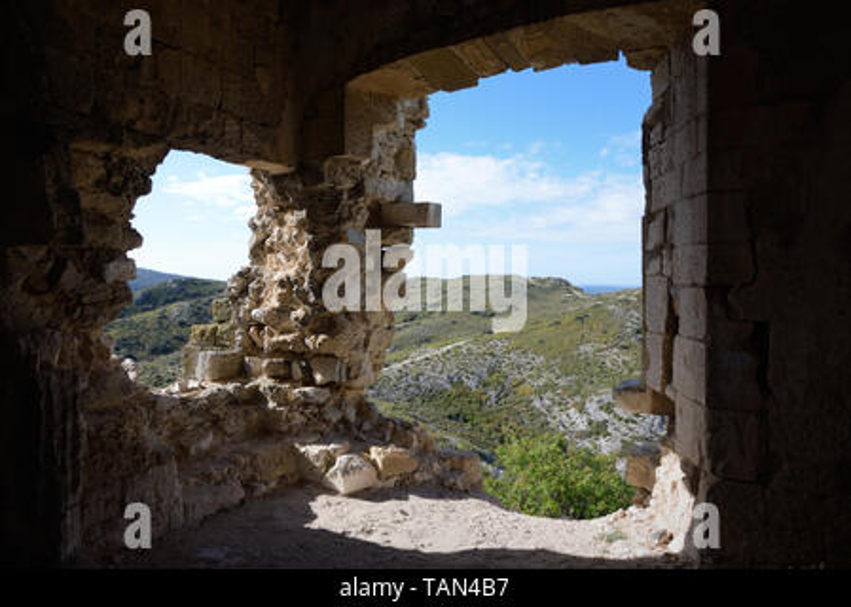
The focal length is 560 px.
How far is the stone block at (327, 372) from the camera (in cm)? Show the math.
Endpoints: (311, 371), (345, 371)
True span ≈ 32.7 cm
Apparent span = 345 − 311 = 34 px
Distance = focal length × true span ÷ apparent span = 560 × 32.7 ÷ 34 = 538.6 cm
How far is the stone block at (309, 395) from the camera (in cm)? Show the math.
Endpoints: (292, 395), (331, 395)
True span ≈ 38.1 cm
Apparent span = 331 − 292 = 39 px
Distance = focal length × true span ÷ apparent span = 560 × 38.1 ÷ 39 = 547.1 cm
